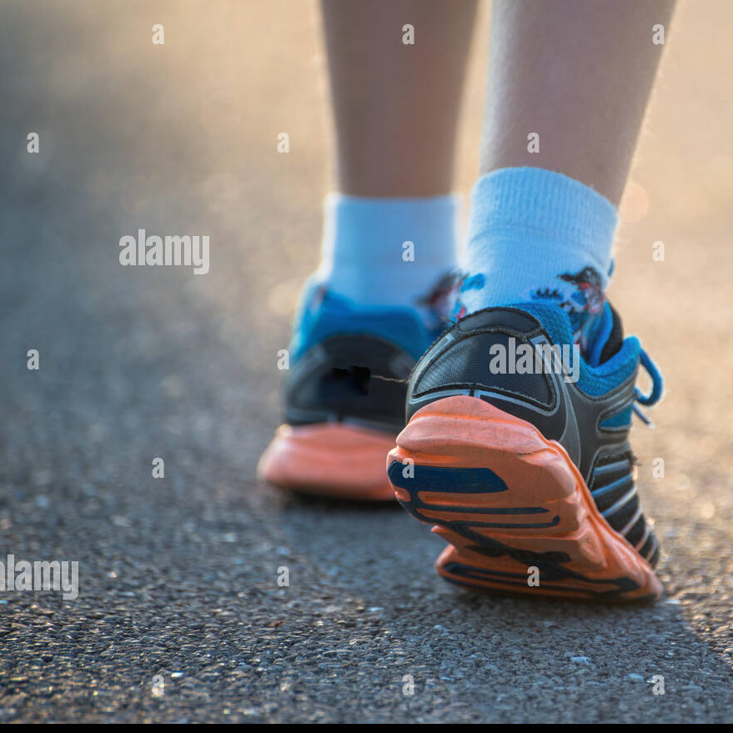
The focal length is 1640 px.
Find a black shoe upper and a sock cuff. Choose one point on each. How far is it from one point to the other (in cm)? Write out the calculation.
Black shoe upper: at (544, 407), depth ~ 73.9 cm
Sock cuff: at (544, 212), depth ~ 77.1 cm
Difference across the image ~ 9.2 cm
Depth difference = 77.1 - 73.9 = 3.2 cm
Distance = sqrt(difference across the image**2 + depth difference**2) = sqrt(9.2**2 + 3.2**2) = 9.7 cm
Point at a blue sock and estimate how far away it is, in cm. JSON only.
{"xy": [537, 245], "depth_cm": 77.7}
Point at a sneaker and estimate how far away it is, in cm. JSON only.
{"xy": [530, 457], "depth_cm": 71.1}
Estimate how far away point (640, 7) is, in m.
0.76
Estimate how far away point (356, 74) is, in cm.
95.5
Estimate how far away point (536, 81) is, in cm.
76.1
